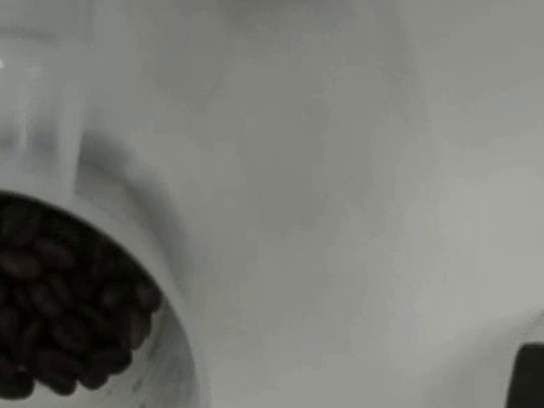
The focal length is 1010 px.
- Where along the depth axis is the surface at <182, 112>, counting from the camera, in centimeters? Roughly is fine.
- Roughly 25 centimeters from the viewpoint.
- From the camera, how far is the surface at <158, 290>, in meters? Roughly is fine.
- 0.24 meters.
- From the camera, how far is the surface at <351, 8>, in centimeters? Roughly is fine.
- Somewhere near 24 centimeters.
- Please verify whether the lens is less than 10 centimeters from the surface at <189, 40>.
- No
